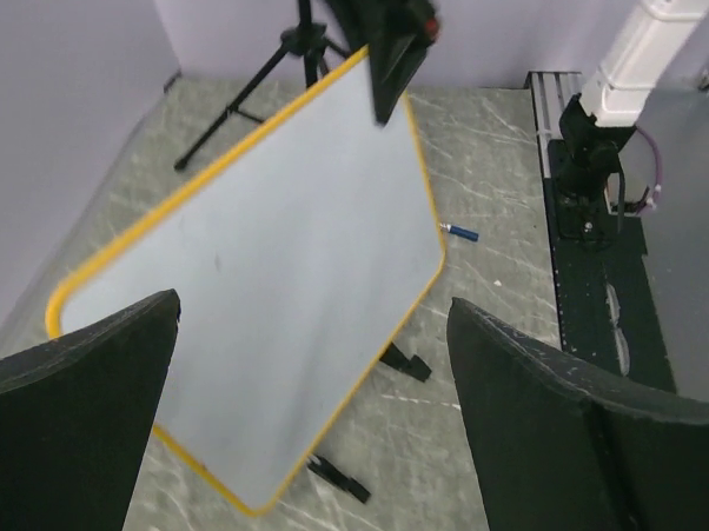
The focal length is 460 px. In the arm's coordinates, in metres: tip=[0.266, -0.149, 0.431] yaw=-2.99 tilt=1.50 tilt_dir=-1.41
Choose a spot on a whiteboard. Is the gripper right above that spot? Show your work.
Whiteboard: at (299, 251)
Where the gripper would land: (375, 495)
Gap right in the picture ~ -0.042 m
Gap up in the picture ~ 0.142 m
Picture right, in the arm's axes = (cos(yaw), sin(yaw)) = (cos(-2.99), sin(-2.99)) = (-0.989, -0.151)
Picture up, in the arm's axes = (-sin(yaw), cos(yaw)) = (0.151, -0.989)
Move = gap right * picture right + gap up * picture up = -0.042 * (-0.989, -0.151) + 0.142 * (0.151, -0.989) = (0.063, -0.134) m
New position = tip + move = (0.266, -0.149) + (0.063, -0.134) = (0.329, -0.283) m
Distance to move = sqrt(0.063**2 + (-0.134)**2) = 0.148 m
Lined up (within 0.02 m)? 0.148 >= 0.02, so no
